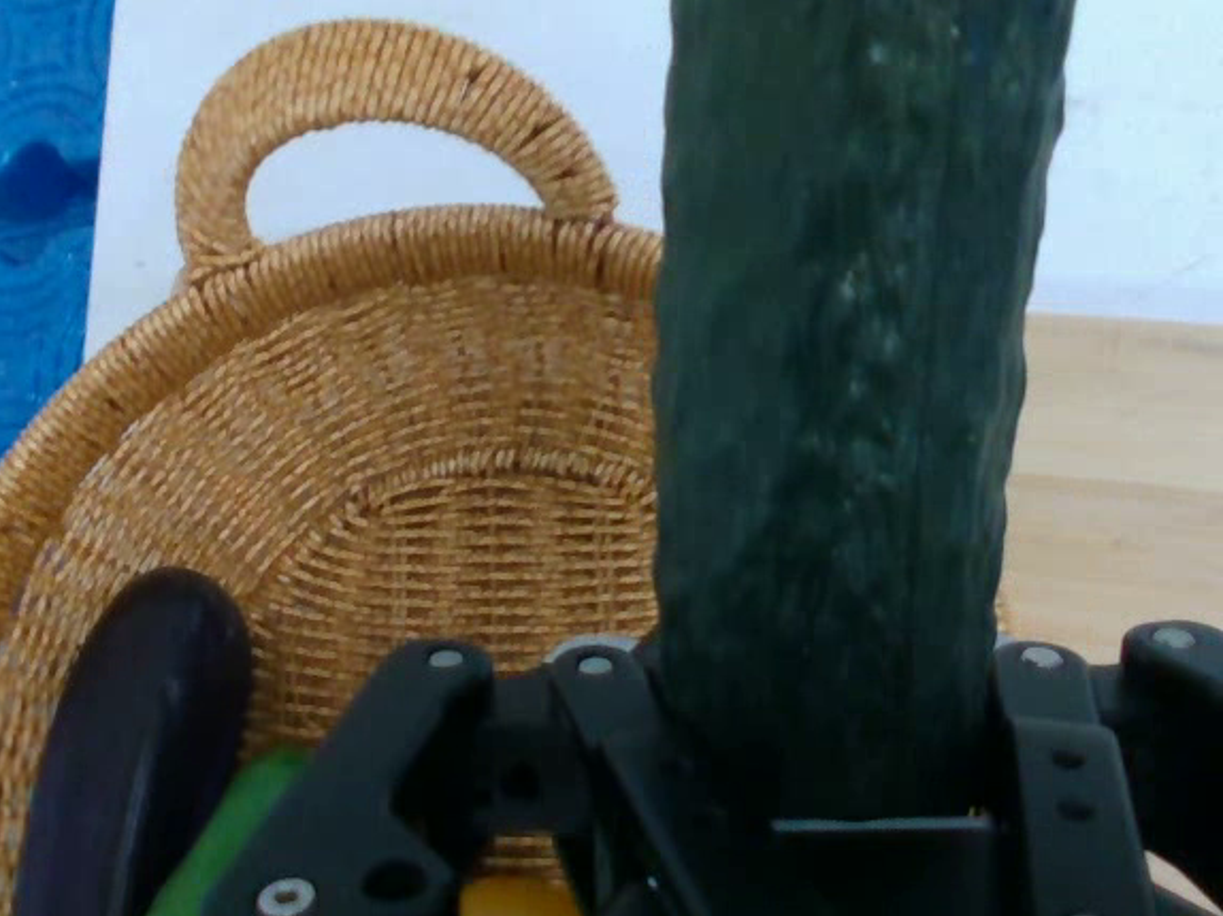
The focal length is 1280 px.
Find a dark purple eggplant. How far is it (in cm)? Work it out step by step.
Pixel: (124, 782)
Edges: (42, 759), (209, 815)
Apparent size = √((209 - 42)² + (815 - 759)²) = 176 px
True size ≈ 4.5 cm
Distance = focal length × true size / apparent size = 1280 × 4.5 / 176 = 32.7 cm
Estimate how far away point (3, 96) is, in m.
0.538
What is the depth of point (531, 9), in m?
0.416
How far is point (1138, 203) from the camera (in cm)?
34.9
